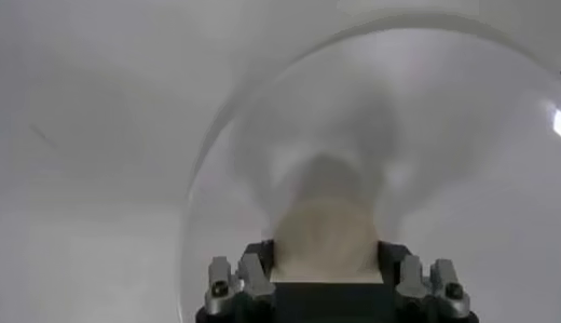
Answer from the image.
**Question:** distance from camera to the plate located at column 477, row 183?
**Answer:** I'd estimate 24.5 cm.

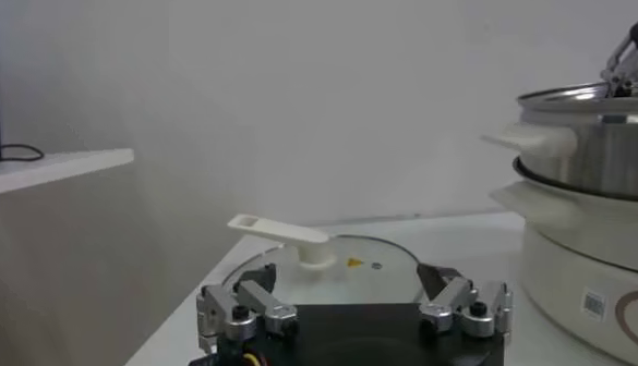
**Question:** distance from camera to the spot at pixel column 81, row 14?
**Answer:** I'd estimate 67.5 cm.

